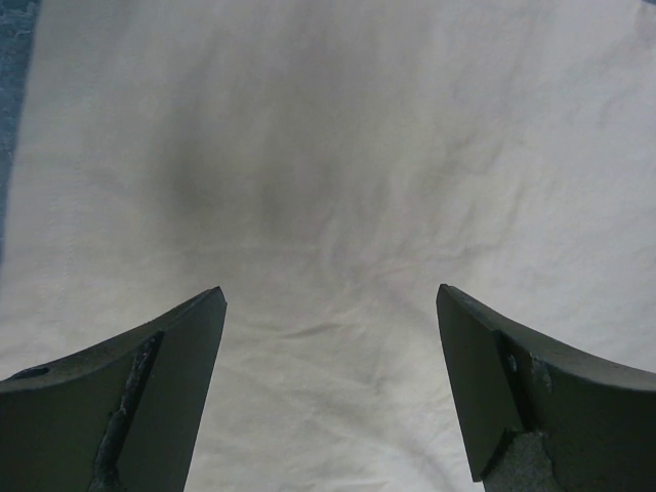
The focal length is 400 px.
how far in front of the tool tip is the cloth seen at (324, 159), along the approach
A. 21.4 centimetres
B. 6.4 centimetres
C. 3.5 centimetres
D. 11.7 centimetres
B. 6.4 centimetres
